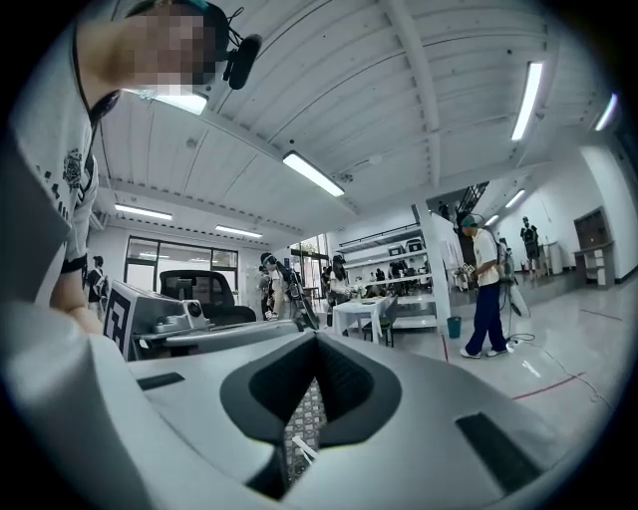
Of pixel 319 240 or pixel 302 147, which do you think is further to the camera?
pixel 319 240

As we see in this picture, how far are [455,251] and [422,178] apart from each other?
2018 mm

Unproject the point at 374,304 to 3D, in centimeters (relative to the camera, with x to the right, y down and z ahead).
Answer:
(60.2, 53.2, 150.9)

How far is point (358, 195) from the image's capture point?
2.61m

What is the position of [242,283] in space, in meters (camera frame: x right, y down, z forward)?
(-2.203, 0.846, 4.104)

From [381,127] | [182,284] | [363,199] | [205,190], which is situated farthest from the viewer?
[363,199]

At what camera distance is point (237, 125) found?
1.10 meters

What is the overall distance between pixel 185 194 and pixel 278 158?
1745 mm

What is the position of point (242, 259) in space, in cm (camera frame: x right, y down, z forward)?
(-226.4, 14.8, 425.6)

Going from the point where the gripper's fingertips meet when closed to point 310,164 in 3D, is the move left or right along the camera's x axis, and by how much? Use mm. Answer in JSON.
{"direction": "left", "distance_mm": 73}

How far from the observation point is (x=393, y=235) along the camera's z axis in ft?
7.27

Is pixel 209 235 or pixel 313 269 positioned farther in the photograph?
pixel 313 269

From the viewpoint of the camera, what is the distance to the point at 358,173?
6.748 ft

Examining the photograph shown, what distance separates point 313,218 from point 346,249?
1134 mm

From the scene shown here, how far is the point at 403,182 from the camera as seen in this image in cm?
225.4

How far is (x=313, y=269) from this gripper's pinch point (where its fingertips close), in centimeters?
522.3

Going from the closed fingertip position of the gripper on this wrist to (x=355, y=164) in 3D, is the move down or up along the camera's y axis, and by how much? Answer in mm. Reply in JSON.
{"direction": "up", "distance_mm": 1219}

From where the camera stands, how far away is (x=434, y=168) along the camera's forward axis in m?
1.73

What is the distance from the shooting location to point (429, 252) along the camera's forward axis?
1.98 m

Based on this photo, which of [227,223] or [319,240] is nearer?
[227,223]

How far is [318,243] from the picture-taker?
16.608 ft

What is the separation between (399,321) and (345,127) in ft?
8.68

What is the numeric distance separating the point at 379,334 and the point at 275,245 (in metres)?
3.92

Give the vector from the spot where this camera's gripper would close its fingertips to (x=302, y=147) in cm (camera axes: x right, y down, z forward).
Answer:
(-17.4, -131.0, 144.4)

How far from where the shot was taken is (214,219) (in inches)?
112.47

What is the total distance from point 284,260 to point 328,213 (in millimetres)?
2470

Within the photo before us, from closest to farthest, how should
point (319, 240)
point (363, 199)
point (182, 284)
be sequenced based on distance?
point (182, 284) → point (363, 199) → point (319, 240)
